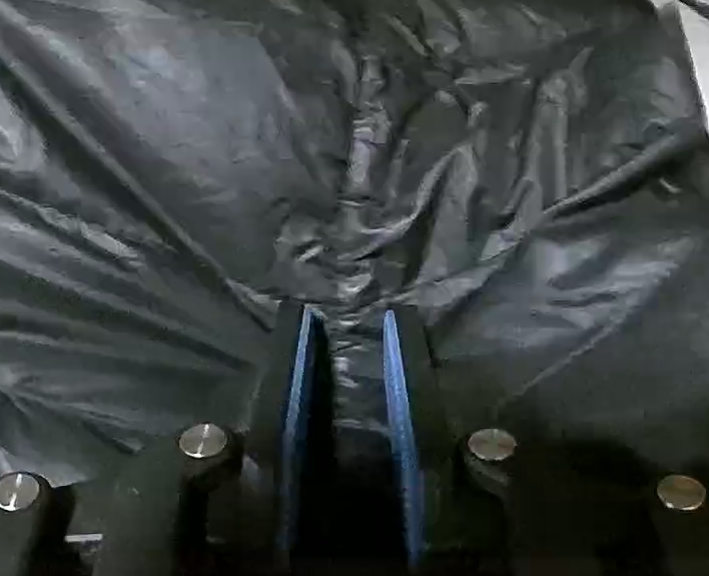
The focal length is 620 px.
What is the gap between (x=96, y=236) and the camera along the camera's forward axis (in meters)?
0.14

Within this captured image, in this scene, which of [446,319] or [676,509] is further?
[446,319]

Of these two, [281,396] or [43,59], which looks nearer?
[281,396]

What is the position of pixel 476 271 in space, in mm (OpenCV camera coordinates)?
(28, -3, 140)

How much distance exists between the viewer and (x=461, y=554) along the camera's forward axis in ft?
0.23

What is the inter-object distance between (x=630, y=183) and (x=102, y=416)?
13.5 cm

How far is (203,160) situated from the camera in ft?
0.49

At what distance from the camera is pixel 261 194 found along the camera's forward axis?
148mm

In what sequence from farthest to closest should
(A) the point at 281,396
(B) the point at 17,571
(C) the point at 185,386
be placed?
(C) the point at 185,386
(A) the point at 281,396
(B) the point at 17,571

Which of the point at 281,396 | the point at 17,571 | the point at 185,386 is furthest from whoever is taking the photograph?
the point at 185,386

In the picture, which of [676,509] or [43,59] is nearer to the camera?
[676,509]

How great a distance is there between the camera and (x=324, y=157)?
150 mm

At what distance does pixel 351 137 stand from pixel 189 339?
0.209ft

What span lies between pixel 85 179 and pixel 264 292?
0.06 metres

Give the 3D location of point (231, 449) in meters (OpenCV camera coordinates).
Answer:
(-0.017, 0.023, 0.083)

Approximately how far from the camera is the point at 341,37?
6.36 inches

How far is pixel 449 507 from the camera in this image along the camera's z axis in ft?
0.25

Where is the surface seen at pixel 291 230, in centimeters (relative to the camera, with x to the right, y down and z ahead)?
(-1.5, -1.3, 14.6)

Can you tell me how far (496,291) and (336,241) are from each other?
39 mm

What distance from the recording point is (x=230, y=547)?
0.231 ft

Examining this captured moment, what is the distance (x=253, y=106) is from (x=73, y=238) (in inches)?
2.27

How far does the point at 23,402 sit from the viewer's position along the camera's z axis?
129 mm

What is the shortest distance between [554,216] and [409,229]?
0.04m
